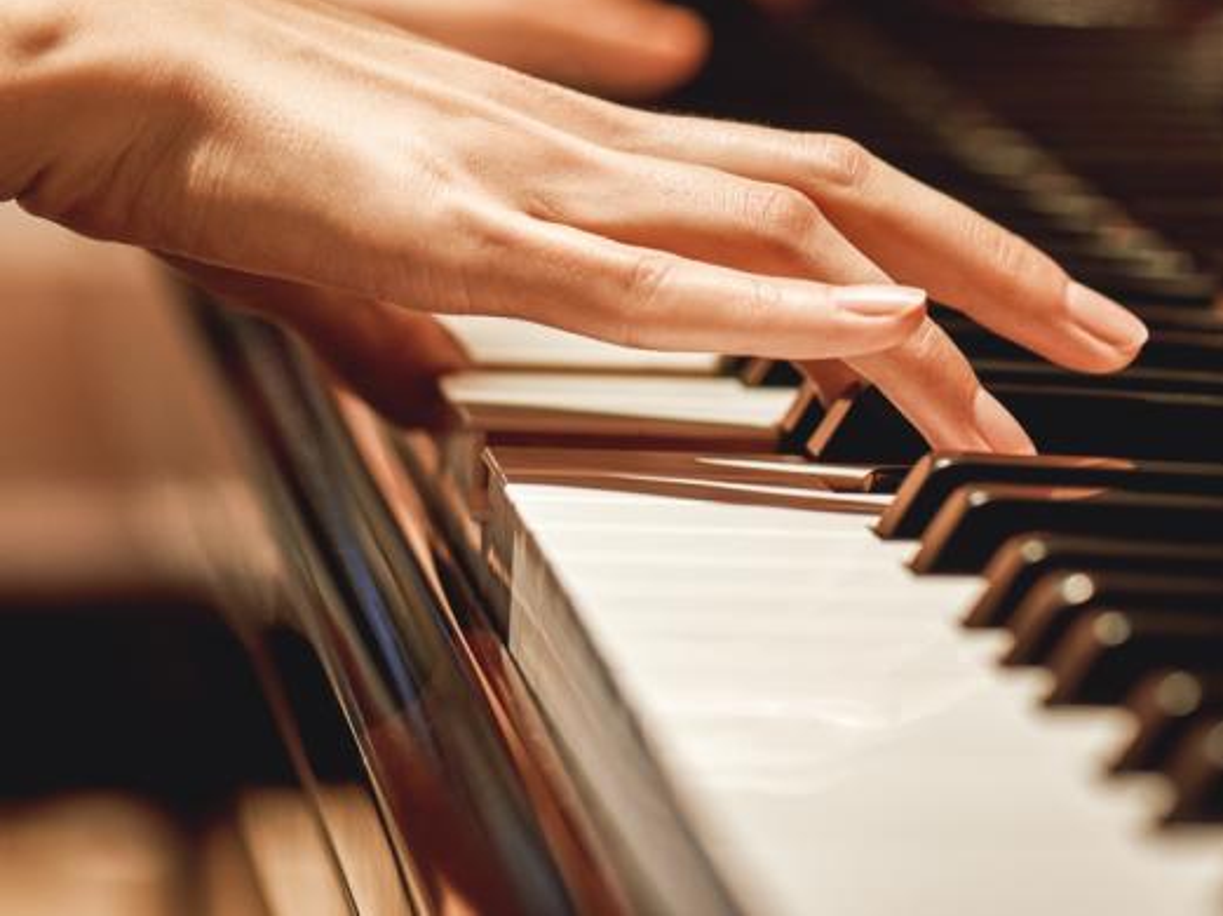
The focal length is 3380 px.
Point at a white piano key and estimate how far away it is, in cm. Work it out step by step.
Location: (620, 402)
Endpoints: (447, 398), (789, 412)
Size in the image = √((789 - 447)² + (412 - 398)²) = 342 px
True size ≈ 6.1 cm
Distance = focal length × true size / size in the image = 3380 × 6.1 / 342 = 60.3 cm
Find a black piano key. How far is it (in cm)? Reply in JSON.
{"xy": [1181, 384], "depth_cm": 58.8}
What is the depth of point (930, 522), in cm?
51.8
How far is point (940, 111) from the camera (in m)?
0.78
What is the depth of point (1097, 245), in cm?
67.3
